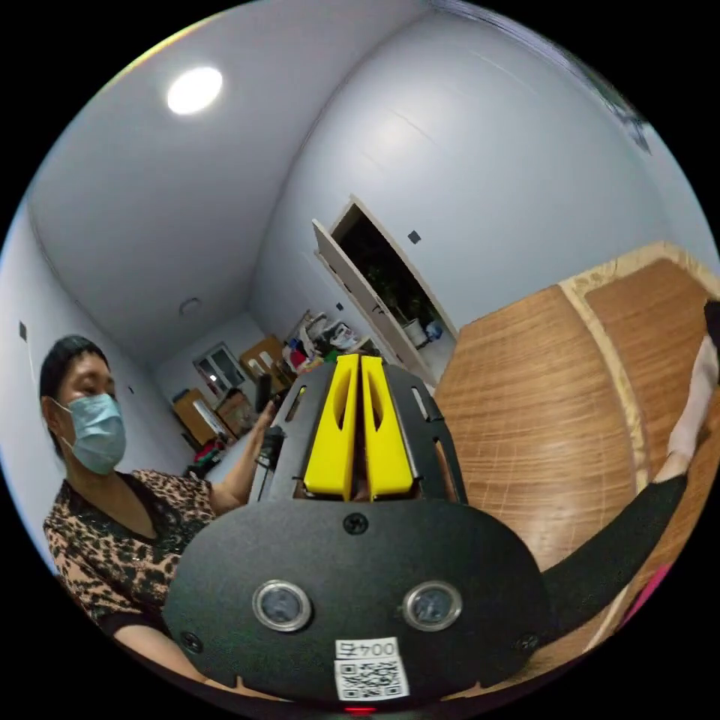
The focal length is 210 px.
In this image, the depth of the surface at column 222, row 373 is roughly 5.13 m.
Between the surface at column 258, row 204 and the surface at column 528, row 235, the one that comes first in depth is the surface at column 528, row 235.
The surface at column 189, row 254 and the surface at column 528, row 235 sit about 4.64 m from each other.
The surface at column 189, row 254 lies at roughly 2.50 m from the camera.
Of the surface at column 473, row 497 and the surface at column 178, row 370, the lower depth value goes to the surface at column 473, row 497.
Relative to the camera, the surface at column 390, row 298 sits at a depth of 4.01 m.
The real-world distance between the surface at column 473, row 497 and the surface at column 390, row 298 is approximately 3.91 m.
